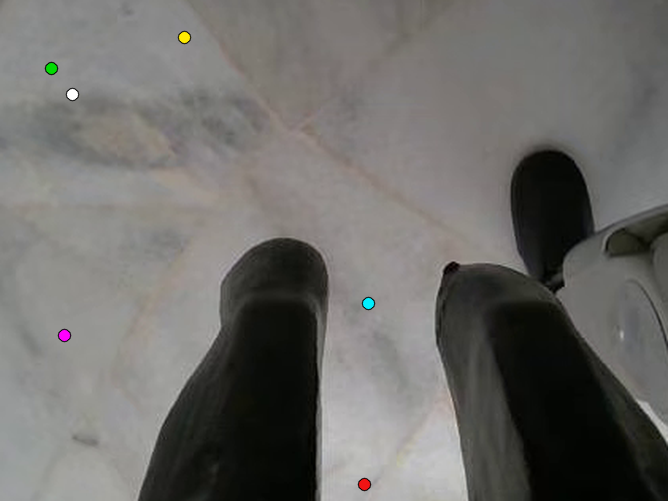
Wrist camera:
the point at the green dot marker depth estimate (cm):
69.1
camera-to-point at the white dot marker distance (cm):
69.0
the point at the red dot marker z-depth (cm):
69.9
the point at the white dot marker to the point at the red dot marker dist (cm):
52.4
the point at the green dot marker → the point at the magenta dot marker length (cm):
29.9
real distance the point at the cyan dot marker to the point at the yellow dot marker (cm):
33.6
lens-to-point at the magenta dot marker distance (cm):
73.8
